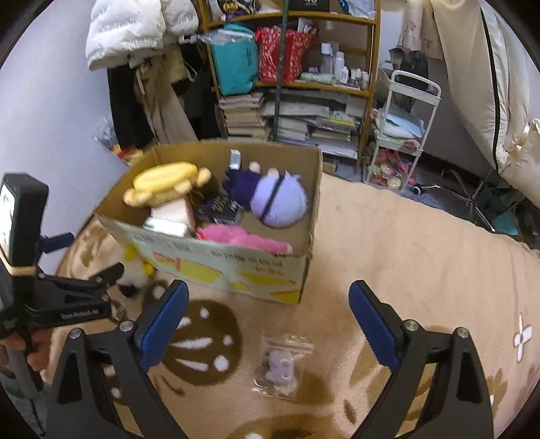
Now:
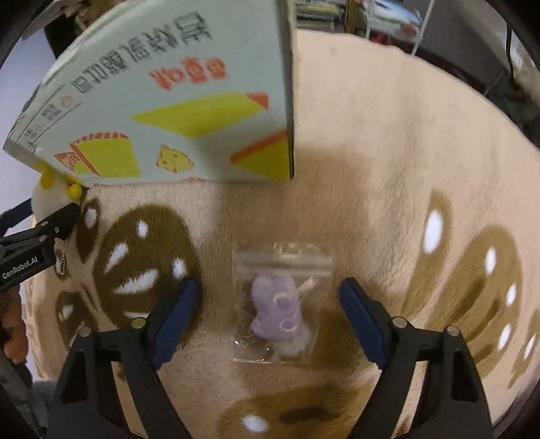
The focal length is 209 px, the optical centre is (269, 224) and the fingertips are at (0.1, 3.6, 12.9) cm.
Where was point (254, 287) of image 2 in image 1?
[270, 354]
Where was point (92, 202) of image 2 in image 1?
[161, 282]
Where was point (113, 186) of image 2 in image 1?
[180, 278]
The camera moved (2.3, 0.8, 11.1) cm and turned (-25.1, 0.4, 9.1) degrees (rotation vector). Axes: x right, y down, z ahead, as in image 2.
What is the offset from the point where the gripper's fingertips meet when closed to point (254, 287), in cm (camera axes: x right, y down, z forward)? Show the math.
Same point in image 1: (270, 354)
Lens distortion: too large to triangulate
Estimated depth ≈ 10.7 cm
Right of the camera = (x - centre x) × depth / focal length = (254 - 269) × 10.7 / 209 = -0.8 cm
Down from the camera = (y - centre y) × depth / focal length = (287 - 224) × 10.7 / 209 = 3.2 cm
From the fingertips = (right, down, depth) - fingertips = (-0.8, 3.2, 10.7) - (0.1, 3.6, 12.9) = (-0.9, -0.4, -2.2) cm
Between the fingers? yes
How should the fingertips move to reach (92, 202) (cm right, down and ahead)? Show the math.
Same point in image 1: (161, 282)
Lens distortion: too large to triangulate
Estimated depth ≈ 13.7 cm
Right of the camera ≈ -15.9 cm
Down from the camera ≈ -1.9 cm
From the fingertips = (right, down, depth) - fingertips = (-15.9, -1.9, 13.7) - (0.1, 3.6, 12.9) = (-16.0, -5.5, 0.8) cm
Between the fingers? no
